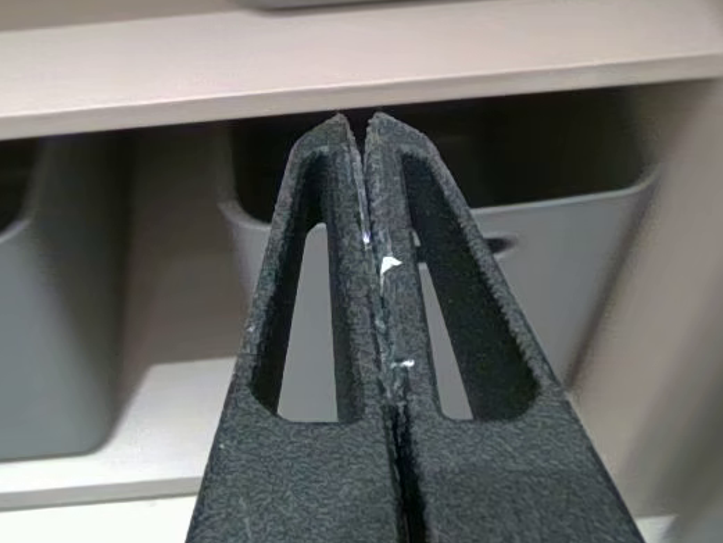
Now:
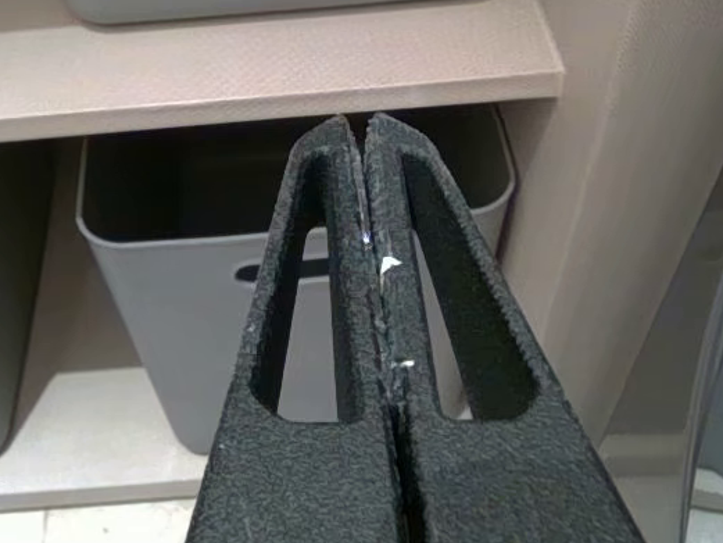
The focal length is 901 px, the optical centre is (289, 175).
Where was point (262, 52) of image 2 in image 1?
[431, 35]
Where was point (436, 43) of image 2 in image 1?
[603, 26]
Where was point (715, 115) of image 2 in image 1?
out of view
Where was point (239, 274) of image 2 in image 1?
hidden
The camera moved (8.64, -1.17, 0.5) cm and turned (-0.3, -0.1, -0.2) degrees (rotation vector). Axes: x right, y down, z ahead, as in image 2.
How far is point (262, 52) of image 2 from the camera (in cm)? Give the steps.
Same point in image 1: (431, 35)
Lens distortion: small
Without the rotation = (431, 35) rotated by (0.3, 0.1, 0.2) degrees = (433, 31)
Shift in x = 433 - 262 = 171 px
Pixels from centre = 433 - 289 = 144 px
Depth = (focal length * move right - pixels from centre * move ahead) / shift = (901 * 8.64 - 144 * 0.5) / 171 = (7784.64 - 72) / 171 = 7712.64 / 171 = 45.1 cm
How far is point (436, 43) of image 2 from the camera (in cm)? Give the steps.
Same point in image 1: (603, 26)
Lens distortion: small
Without the rotation = (603, 26) rotated by (0.3, 0.1, 0.2) degrees = (606, 22)
Shift in x = 606 - 436 = 170 px
Pixels from centre = 606 - 289 = 317 px
Depth = (focal length * move right - pixels from centre * move ahead) / shift = (901 * 8.64 - 317 * 0.5) / 170 = (7784.64 - 158.5) / 170 = 7626.14 / 170 = 44.9 cm
